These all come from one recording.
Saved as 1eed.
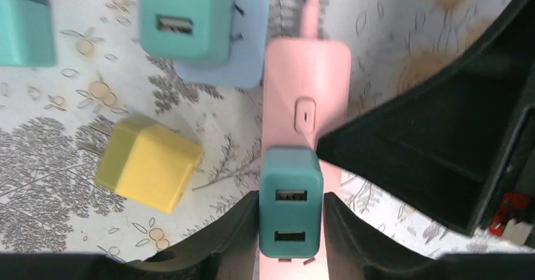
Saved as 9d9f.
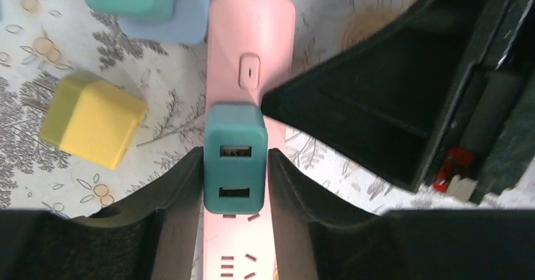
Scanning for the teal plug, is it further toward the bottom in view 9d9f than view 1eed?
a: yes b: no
b
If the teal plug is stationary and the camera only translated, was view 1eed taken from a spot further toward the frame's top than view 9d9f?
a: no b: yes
b
